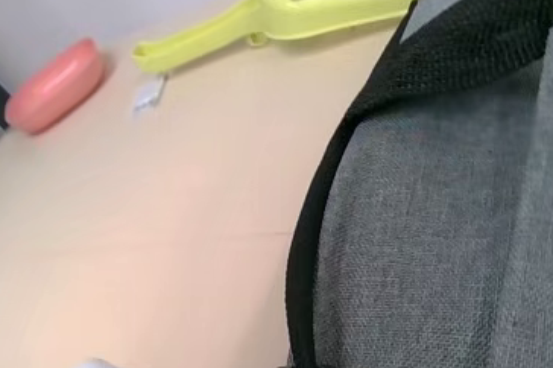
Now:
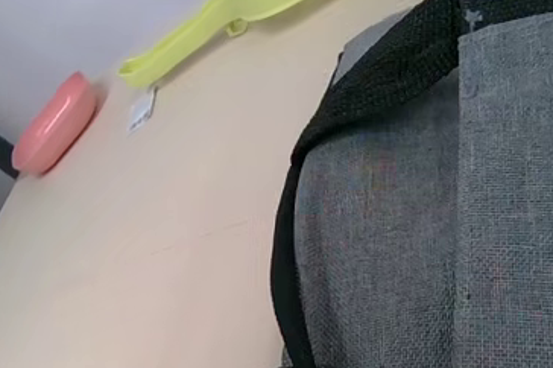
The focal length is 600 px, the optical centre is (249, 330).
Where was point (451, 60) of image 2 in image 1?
moved
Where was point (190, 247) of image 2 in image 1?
[177, 247]
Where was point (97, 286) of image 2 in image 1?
[76, 264]
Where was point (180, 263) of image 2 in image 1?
[164, 261]
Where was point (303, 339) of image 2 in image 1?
on the gripper
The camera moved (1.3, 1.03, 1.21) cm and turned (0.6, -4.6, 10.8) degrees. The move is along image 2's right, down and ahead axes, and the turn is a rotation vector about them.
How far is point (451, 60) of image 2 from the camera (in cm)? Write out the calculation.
Same point in image 1: it moved, so can't triangulate
Depth ≈ 13.3 cm
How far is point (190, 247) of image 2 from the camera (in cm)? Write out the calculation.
Same point in image 1: (177, 247)
Lens distortion: small
Corrected for the turn = (177, 247) rotated by (-0.6, 4.6, -10.8) degrees = (212, 264)
Disparity in x = 212 - 190 = 22 px
Pixels from centre = 212 - 249 = -37 px
Depth = (focal length * move right - pixels from centre * move ahead) / disparity = (600 * 1.3 - (-37) * 1.21) / 22 = (780 - (-44.77)) / 22 = 824.77 / 22 = 37.5 cm
